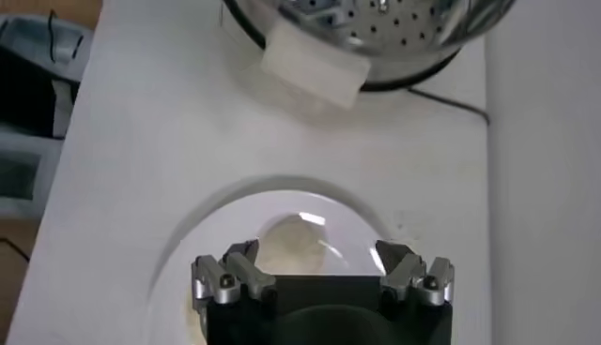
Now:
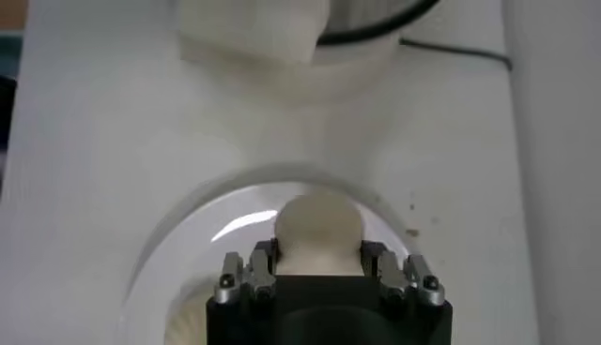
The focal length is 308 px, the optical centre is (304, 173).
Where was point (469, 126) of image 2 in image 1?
[451, 164]
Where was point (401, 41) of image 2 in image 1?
[408, 90]
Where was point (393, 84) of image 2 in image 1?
[395, 122]
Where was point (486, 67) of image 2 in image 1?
[470, 118]
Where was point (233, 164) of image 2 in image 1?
[256, 171]
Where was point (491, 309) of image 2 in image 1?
[456, 319]
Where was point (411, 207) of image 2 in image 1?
[400, 225]
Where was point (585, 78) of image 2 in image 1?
[542, 139]
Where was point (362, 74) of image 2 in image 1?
[370, 110]
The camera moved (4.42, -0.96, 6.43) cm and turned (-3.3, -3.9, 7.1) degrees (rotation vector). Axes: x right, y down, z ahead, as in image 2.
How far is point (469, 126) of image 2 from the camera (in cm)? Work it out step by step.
In image 1: (451, 164)
Lens distortion: small
Without the rotation = (451, 164) rotated by (3.3, 3.9, -7.1) degrees = (475, 125)
Disparity in x = 475 - 469 = 6 px, too small to triangulate
Depth by eye: about 39.9 cm
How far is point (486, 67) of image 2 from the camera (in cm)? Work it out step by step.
In image 1: (470, 118)
Lens distortion: small
Without the rotation = (470, 118) rotated by (3.3, 3.9, -7.1) degrees = (491, 74)
Disparity in y = 74 - 67 = 7 px, too small to triangulate
Depth by eye: about 41.5 cm
